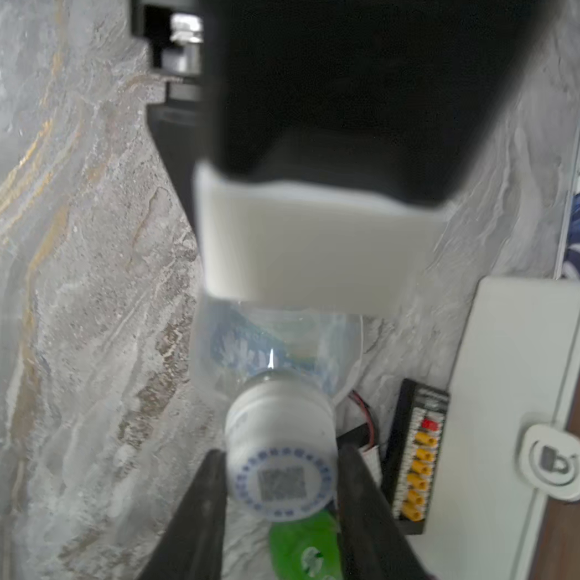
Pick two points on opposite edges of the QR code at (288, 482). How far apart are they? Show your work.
Actual size ≈ 1.1 cm
Edges: (259, 486), (304, 481)
Size in the image = √((304 - 259)² + (486 - 481)²) = 45 px
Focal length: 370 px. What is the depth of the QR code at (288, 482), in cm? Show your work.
Distance from the camera = focal length × actual size / size in the image = 370 × 1.1 / 45 = 9.0 cm
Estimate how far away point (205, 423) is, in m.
0.326
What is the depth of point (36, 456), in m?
0.273
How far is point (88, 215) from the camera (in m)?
0.281
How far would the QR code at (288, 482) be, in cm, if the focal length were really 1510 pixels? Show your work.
Distance from the camera = focal length × actual size / size in the image = 1510 × 1.1 / 45 = 36.9 cm
